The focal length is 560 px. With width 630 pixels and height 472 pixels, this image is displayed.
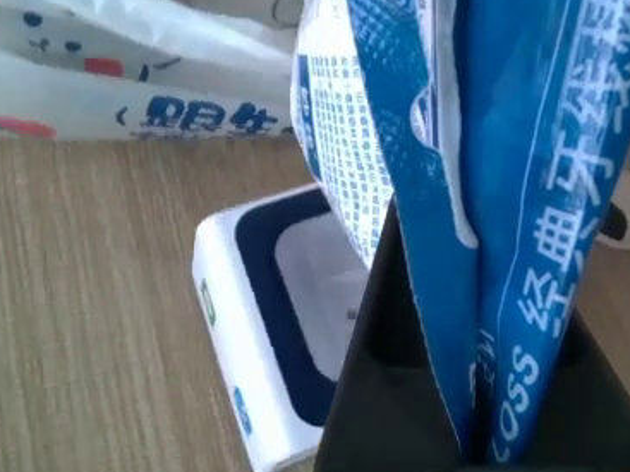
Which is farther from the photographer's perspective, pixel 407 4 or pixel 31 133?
pixel 31 133

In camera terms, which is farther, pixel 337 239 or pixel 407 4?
pixel 337 239

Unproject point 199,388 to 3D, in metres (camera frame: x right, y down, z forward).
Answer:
(-0.045, 0.062, 0.238)

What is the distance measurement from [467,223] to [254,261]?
0.468 feet

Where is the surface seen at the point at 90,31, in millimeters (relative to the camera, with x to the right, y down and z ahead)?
(-82, -76, 220)

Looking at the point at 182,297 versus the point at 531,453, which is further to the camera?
the point at 182,297

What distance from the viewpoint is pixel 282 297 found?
200 millimetres

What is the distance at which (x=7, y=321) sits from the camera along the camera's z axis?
241mm

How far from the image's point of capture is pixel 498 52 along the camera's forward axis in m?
0.060

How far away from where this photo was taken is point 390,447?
0.073 meters

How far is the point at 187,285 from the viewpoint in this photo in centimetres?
25.6

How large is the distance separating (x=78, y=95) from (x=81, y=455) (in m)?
0.143

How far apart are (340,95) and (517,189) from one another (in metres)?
0.080

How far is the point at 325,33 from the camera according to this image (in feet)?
0.445

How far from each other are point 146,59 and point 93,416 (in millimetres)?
141

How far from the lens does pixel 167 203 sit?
0.273 metres

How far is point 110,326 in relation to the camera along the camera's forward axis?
0.245 m

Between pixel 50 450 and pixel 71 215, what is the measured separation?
9.8cm

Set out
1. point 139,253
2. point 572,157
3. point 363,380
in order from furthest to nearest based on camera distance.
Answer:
1. point 139,253
2. point 363,380
3. point 572,157

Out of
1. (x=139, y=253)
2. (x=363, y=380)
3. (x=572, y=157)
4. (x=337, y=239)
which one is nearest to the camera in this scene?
(x=572, y=157)

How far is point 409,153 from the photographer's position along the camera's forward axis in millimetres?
68

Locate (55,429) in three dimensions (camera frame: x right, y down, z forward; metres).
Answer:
(-0.095, 0.072, 0.226)
